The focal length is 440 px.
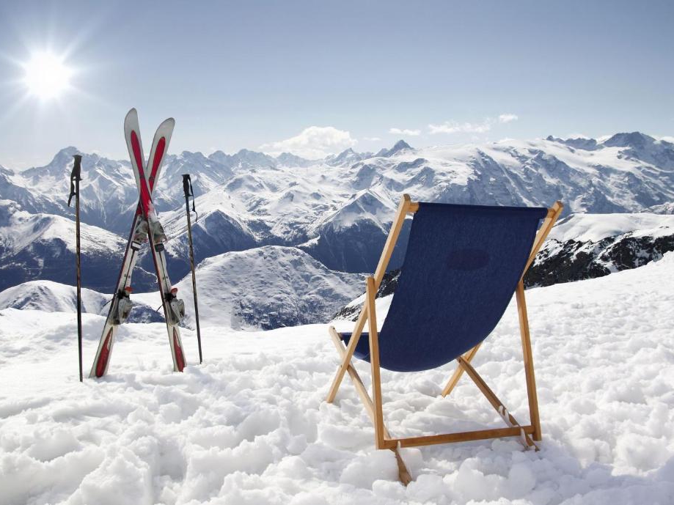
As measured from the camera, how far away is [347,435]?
11.8 ft

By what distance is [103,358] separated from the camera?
502 cm

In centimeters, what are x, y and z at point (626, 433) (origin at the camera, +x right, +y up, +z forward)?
(225, -141, 349)

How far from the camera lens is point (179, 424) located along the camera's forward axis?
361 cm

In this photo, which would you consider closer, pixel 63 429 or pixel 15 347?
pixel 63 429

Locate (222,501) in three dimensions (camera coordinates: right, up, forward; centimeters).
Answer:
(-68, -148, 260)

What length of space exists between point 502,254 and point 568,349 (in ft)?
11.0

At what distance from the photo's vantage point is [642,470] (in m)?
3.11

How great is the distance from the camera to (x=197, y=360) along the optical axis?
568 centimetres

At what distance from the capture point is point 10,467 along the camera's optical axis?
2.72 metres

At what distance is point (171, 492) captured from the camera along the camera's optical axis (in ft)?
9.23

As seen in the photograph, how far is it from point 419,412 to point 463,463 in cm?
114

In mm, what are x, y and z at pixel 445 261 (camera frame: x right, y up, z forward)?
(786, -65, 3220)

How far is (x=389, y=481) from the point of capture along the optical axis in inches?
114

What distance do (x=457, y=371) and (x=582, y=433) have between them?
3.75 ft

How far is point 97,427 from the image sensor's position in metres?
3.33

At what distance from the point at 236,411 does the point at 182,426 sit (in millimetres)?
460

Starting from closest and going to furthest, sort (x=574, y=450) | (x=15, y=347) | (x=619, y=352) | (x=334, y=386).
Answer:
(x=574, y=450) → (x=334, y=386) → (x=619, y=352) → (x=15, y=347)

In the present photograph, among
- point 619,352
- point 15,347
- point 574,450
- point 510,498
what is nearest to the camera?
point 510,498

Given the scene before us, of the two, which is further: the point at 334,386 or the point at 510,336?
the point at 510,336

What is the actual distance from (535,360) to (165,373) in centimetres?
438

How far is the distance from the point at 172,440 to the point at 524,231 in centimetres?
304

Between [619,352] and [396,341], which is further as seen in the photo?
[619,352]
